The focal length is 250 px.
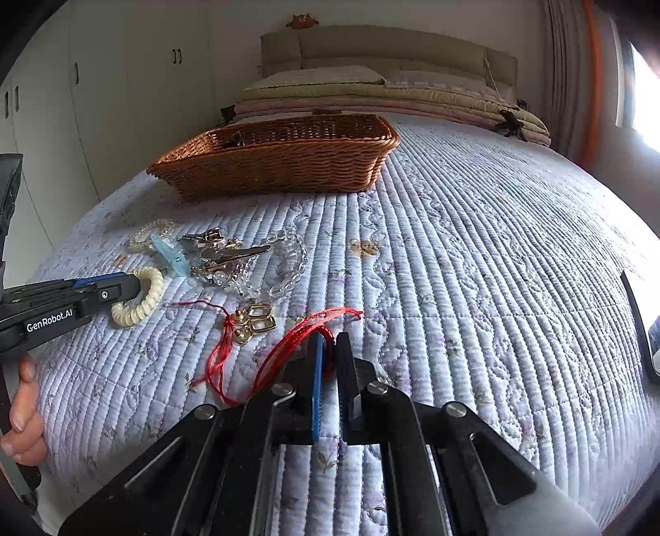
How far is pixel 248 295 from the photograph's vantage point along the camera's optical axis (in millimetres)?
156

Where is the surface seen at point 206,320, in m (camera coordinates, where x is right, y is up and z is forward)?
(-0.075, -0.028, 0.141)

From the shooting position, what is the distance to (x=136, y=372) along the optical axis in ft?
0.36

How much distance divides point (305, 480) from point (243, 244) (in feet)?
0.57

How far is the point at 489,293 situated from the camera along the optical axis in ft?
0.48

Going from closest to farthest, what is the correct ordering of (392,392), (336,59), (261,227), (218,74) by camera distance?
(392,392), (261,227), (336,59), (218,74)

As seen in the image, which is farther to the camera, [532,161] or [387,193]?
[532,161]

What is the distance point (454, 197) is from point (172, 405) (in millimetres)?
310

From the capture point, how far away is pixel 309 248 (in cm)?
18.9

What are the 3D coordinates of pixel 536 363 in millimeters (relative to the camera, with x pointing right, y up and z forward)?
(121, -52, 105)

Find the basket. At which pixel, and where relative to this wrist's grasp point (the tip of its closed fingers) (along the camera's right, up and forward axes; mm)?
(281, 165), offset (-48, 143, 100)

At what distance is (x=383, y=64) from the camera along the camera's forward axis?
1227 mm

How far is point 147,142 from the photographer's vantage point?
107.0 centimetres

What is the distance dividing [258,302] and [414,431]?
4.67 inches

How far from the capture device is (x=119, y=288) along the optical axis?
0.14m

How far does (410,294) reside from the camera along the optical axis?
151 mm

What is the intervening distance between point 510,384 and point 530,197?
0.32 meters

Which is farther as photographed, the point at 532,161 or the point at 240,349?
the point at 532,161
